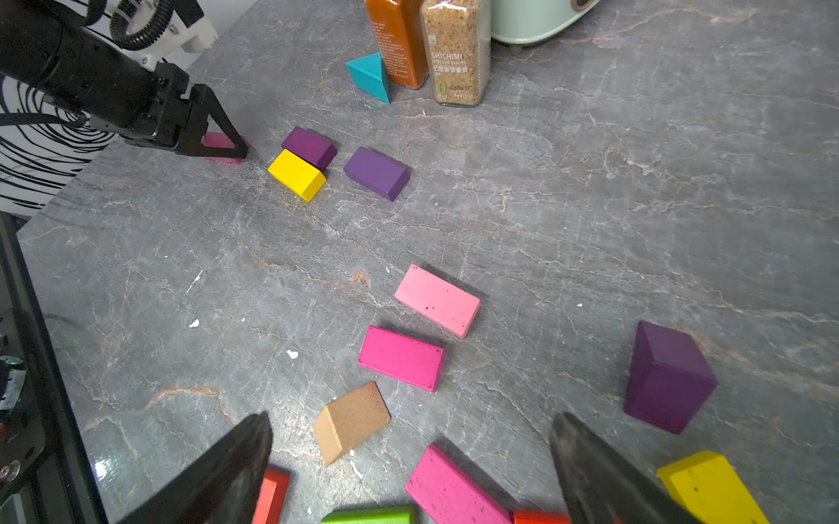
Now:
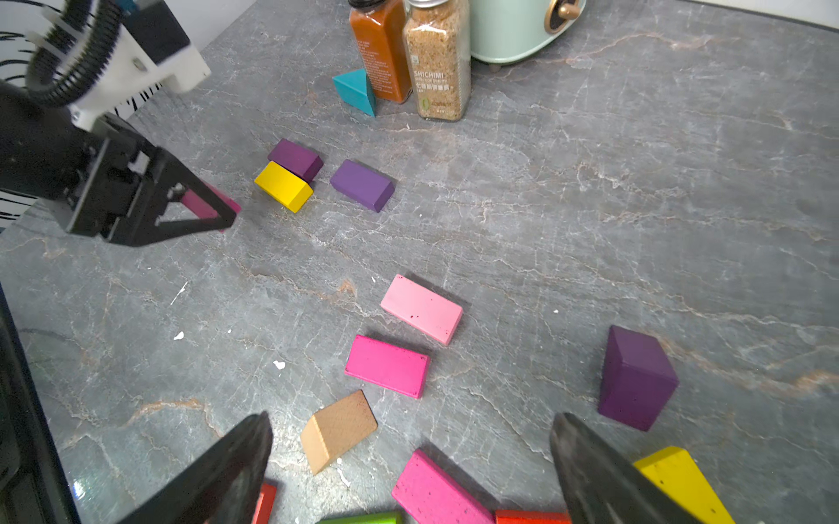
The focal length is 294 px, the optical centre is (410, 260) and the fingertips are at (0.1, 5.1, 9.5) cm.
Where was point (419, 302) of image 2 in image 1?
[435, 294]
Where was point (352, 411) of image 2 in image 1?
[365, 403]
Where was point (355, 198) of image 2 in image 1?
[369, 186]
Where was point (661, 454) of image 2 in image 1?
[695, 459]
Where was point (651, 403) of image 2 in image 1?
[684, 404]
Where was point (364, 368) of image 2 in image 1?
[378, 360]
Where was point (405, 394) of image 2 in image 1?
[420, 387]
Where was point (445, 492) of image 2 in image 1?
[461, 489]
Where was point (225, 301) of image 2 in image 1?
[239, 290]
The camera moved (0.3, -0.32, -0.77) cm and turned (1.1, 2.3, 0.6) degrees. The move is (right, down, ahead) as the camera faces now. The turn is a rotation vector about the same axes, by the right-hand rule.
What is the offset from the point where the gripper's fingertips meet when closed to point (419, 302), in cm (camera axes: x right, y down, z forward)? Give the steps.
In image 1: (435, 294)
Lens distortion: small
Corrected for the turn = (435, 294) rotated by (-1.1, -2.3, -0.6) degrees = (424, 299)
Disparity in x = 424 - 419 = 5 px, too small to triangulate
Estimated depth: about 23.2 cm
Right of the camera: about 0.7 cm
Down from the camera: about 3.1 cm
Offset = (right, down, depth) - fingertips = (0.7, 3.1, 23.2) - (0.1, 5.1, 9.5) = (0.6, -2.0, 13.7) cm
Would closing now pinch that exact spot? no
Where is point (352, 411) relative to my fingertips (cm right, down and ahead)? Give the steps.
In image 1: (365, 403)
Lens distortion: small
Corrected for the turn = (365, 403) rotated by (-1.1, -2.3, -0.6) degrees = (354, 412)
Disparity in x = 354 - 352 = 2 px, too small to triangulate
Estimated depth: about 21.6 cm
Right of the camera: about -4.3 cm
Down from the camera: about 10.4 cm
Offset = (right, down, depth) - fingertips = (-4.3, 10.4, 21.6) - (0.1, 5.1, 9.5) = (-4.4, 5.3, 12.1) cm
Would closing now pinch that exact spot? no
